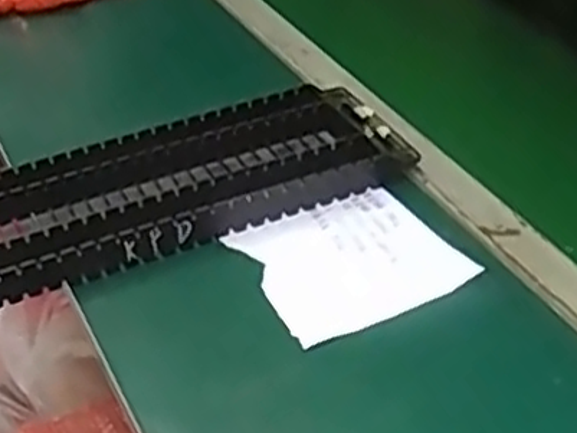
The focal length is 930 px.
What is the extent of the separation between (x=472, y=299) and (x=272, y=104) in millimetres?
286

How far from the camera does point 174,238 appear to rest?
722 mm

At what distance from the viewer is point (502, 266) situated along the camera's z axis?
705 mm

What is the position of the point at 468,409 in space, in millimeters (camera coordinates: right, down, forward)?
(116, 125, 613)

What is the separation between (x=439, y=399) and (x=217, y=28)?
692mm

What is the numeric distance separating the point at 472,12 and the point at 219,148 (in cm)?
68.7

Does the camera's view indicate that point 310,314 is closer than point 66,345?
Yes

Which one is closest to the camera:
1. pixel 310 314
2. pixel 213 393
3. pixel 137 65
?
pixel 213 393

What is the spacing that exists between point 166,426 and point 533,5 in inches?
36.30

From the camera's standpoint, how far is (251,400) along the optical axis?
60.2 centimetres

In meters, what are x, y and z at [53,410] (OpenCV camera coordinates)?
(-0.270, 0.224, 1.043)

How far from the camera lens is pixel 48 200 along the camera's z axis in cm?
76.6

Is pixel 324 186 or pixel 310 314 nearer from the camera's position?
pixel 310 314

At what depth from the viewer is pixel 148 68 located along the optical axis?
1.210m

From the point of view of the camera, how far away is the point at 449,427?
605mm

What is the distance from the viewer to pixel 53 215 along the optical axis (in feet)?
2.479

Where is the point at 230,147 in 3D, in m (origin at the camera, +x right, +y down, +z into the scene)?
(-0.051, -0.060, 0.826)

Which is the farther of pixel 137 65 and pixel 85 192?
pixel 137 65

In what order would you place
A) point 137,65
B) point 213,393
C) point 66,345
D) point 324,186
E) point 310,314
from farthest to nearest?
point 137,65 > point 66,345 > point 324,186 > point 310,314 > point 213,393

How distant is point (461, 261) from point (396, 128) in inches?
6.87

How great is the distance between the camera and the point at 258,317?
65.7 cm

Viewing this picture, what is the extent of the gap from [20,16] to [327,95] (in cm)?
42.6

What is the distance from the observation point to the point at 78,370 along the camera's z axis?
1046 mm
